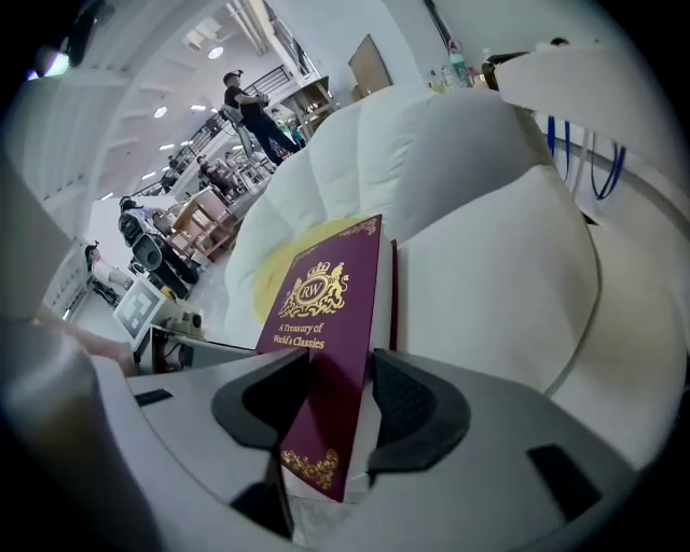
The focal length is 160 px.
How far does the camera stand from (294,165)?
553mm

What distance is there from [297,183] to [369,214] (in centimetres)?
31.8

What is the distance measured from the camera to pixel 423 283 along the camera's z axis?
157 mm

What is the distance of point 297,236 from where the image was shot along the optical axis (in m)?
0.57

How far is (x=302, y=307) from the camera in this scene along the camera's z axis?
0.13m

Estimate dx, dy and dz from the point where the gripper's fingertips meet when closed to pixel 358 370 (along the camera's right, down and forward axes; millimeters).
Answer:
(16, 5, -21)

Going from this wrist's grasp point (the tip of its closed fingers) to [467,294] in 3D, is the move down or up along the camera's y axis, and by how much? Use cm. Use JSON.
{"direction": "up", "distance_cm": 3.3}

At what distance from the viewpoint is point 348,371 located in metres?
0.09

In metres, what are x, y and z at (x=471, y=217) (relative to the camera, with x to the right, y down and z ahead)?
(0.136, -0.056, 0.142)

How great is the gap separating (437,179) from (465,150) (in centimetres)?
7.0

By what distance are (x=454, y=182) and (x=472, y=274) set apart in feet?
0.61

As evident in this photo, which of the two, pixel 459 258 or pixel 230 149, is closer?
pixel 459 258

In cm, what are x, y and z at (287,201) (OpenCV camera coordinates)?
(-21.2, -26.3, 57.3)

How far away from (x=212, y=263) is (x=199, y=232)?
46.3 centimetres

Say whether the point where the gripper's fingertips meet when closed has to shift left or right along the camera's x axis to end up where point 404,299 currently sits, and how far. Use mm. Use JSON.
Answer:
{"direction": "right", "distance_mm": 72}

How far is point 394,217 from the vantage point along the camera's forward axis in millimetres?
351

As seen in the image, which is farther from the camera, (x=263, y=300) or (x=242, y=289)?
(x=242, y=289)

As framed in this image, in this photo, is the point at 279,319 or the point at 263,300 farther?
the point at 263,300

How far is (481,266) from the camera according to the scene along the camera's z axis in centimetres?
11.5

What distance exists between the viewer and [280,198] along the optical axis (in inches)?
22.87

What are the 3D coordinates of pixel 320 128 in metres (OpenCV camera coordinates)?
(-0.081, -0.508, 0.474)

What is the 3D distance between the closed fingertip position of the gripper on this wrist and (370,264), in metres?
0.07

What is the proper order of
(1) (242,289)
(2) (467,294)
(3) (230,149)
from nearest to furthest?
(2) (467,294)
(1) (242,289)
(3) (230,149)

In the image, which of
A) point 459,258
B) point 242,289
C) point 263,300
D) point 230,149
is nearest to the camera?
point 459,258

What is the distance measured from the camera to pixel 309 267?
151mm

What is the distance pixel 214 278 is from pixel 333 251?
1.94 metres

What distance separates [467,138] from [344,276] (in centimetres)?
29.3
